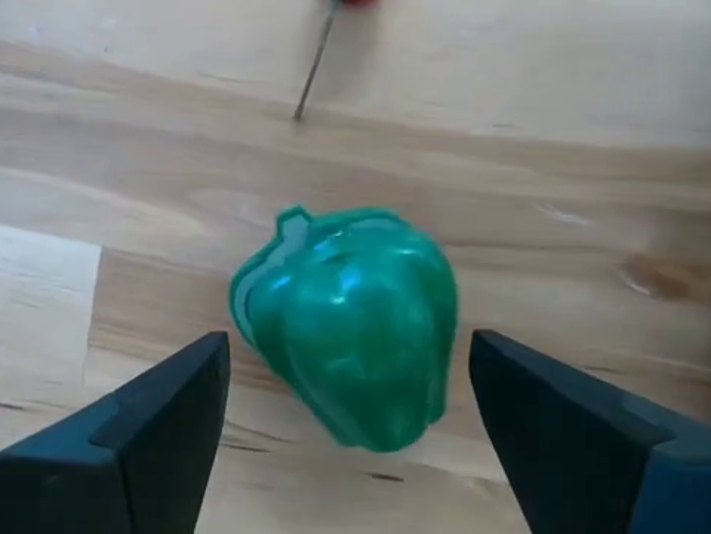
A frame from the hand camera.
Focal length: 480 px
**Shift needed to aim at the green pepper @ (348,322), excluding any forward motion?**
left by 0.1 inches, up by 0.5 inches

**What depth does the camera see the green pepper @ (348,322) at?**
3.7 inches

